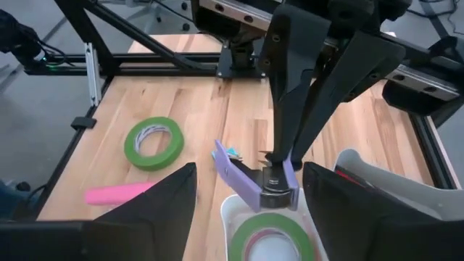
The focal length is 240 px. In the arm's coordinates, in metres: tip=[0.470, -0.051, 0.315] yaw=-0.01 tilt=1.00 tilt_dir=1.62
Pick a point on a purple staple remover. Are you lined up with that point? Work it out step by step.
Purple staple remover: at (266, 187)
Where the gripper would land if it went straight down: (253, 171)
Gap right in the image ~ 0.005 m
Gap up in the image ~ -0.010 m
Image right, in the arm's axes = (cos(yaw), sin(yaw)) = (cos(-0.01), sin(-0.01)) = (1.000, -0.010)
Image up, in the arm's axes = (-sin(yaw), cos(yaw)) = (0.010, 1.000)
Move = gap right * image right + gap up * image up = 0.005 * (1.000, -0.010) + (-0.010) * (0.010, 1.000) = (0.005, -0.010) m
New position = tip + move = (0.470, -0.051) + (0.005, -0.010) = (0.475, -0.061) m
Length of the move = sqrt(0.005**2 + (-0.010)**2) = 0.011 m
Lined up (within 0.02 m)? 0.011 < 0.02, so yes
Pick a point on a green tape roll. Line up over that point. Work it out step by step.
Green tape roll: at (150, 163)
Where the gripper would land if it went straight down: (253, 171)
Gap right in the image ~ -0.195 m
Gap up in the image ~ 0.171 m
Image right, in the arm's axes = (cos(yaw), sin(yaw)) = (cos(-0.01), sin(-0.01)) = (1.000, -0.010)
Image up, in the arm's axes = (-sin(yaw), cos(yaw)) = (0.010, 1.000)
Move = gap right * image right + gap up * image up = -0.195 * (1.000, -0.010) + 0.171 * (0.010, 1.000) = (-0.193, 0.173) m
New position = tip + move = (0.470, -0.051) + (-0.193, 0.173) = (0.277, 0.122) m
Length of the move = sqrt((-0.193)**2 + 0.173**2) = 0.259 m
Lined up before moving (within 0.02 m)? 0.259 >= 0.02, so no
